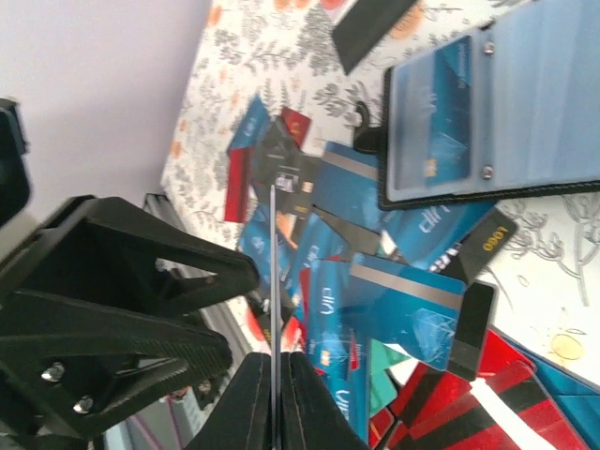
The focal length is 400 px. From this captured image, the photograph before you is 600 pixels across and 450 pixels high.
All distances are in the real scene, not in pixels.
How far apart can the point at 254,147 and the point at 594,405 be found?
351mm

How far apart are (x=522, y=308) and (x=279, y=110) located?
28.6 cm

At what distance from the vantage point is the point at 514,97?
217 mm

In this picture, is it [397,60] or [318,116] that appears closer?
[397,60]

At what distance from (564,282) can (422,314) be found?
0.08 meters

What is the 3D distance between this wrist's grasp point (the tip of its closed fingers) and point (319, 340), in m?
0.23

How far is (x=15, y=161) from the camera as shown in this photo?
0.14 meters

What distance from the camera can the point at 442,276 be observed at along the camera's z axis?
0.24 m

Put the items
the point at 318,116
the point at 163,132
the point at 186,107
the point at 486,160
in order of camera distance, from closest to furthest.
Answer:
the point at 486,160
the point at 318,116
the point at 186,107
the point at 163,132

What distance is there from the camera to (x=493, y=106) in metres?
0.22

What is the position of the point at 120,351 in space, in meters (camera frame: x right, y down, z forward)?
(-0.061, 0.042, 0.131)

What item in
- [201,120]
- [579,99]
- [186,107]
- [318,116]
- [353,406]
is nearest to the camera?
[579,99]

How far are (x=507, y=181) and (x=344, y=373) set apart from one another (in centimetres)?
17.1

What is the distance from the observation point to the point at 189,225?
1.843ft

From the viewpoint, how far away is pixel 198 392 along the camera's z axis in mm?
462

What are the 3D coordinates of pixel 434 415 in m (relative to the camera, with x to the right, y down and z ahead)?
(0.078, 0.112, 0.239)

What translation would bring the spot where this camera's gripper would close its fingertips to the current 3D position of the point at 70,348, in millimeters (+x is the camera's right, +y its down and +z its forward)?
(-71, 6, 32)

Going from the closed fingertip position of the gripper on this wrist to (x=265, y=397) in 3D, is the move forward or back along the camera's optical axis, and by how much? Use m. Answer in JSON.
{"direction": "back", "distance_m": 0.024}

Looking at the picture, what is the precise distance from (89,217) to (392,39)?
0.24 m

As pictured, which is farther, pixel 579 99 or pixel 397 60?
pixel 397 60

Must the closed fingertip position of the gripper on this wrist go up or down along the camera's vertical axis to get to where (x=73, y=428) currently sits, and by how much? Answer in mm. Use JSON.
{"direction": "down", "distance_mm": 41}

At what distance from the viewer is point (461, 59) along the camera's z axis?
0.24 m

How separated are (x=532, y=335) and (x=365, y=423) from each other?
0.13 meters

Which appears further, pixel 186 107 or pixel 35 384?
pixel 186 107

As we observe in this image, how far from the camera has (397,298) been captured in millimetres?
267

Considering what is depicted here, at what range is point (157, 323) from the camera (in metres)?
0.13

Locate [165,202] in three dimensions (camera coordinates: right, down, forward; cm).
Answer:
(-22.3, -3.6, 65.0)
